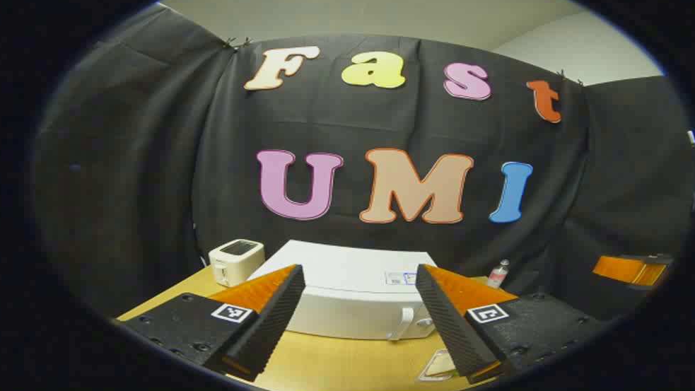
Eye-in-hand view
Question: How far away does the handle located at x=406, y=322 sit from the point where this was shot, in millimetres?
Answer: Somewhere near 358 mm.

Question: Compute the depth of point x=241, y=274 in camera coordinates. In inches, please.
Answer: Its depth is about 23 in.

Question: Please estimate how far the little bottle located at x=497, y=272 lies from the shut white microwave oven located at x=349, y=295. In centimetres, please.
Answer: Close to 43 cm.

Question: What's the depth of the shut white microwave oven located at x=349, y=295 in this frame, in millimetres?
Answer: Estimated at 392 mm.

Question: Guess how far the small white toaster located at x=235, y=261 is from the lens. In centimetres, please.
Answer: Around 58 cm.

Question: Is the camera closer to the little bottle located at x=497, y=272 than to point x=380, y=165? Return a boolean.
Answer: true

